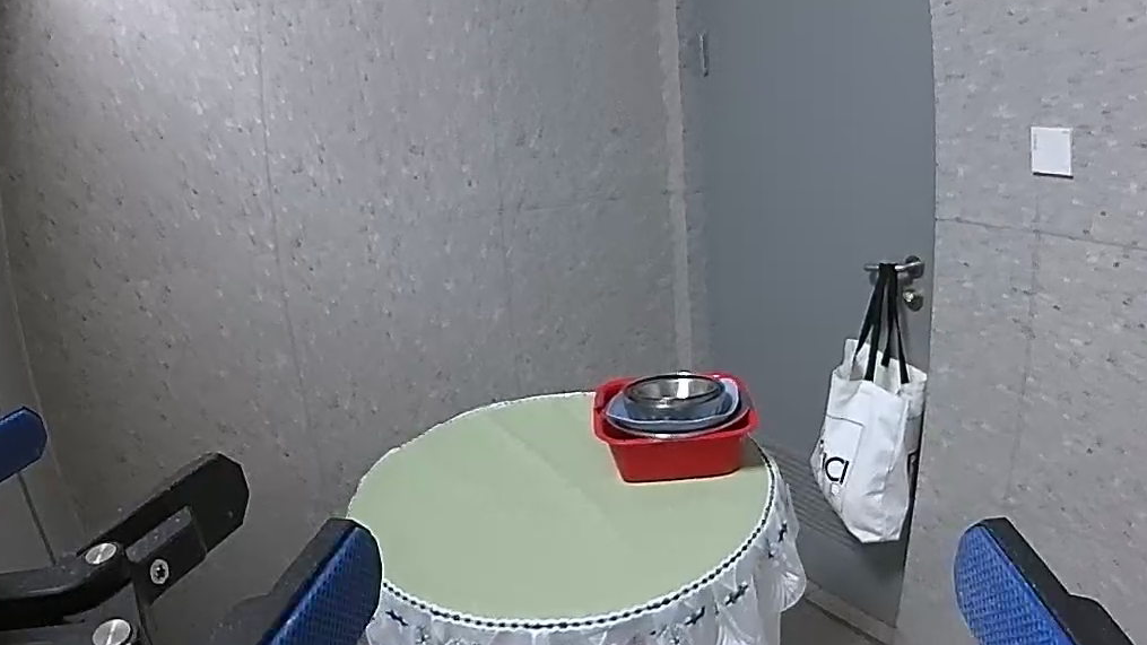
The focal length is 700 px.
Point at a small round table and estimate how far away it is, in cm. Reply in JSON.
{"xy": [519, 517], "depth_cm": 85.4}
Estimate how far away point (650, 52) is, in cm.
194.9
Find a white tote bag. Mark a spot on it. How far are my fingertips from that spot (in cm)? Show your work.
Where the fingertips would meet: at (672, 518), depth ≈ 12.9 cm
White tote bag: at (870, 468), depth ≈ 147.6 cm
Ahead = object depth − fingertip depth = 147.6 − 12.9 = 134.7 cm
Right of the fingertips ≈ 44.8 cm
Down from the fingertips ≈ 27.9 cm
Distance = √(ahead² + right² + down²) = √(134.7² + 44.8² + 27.9²) = 144.7 cm
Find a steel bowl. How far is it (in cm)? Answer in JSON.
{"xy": [671, 392], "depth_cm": 100.3}
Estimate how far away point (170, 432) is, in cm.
136.2
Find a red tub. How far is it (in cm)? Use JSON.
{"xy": [678, 453], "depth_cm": 91.7}
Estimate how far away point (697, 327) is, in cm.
218.1
